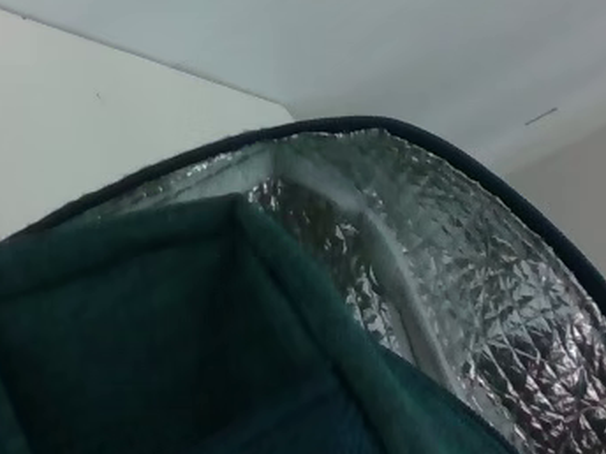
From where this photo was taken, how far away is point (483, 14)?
86.2 centimeters
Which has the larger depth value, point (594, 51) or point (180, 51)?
point (594, 51)
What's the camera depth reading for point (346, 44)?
79.5 centimeters
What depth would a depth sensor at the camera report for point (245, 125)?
77.7 centimeters
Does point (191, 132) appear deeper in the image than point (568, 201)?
no
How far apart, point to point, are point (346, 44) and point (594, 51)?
41.4 centimeters
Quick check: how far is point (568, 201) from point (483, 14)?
68.7 centimeters
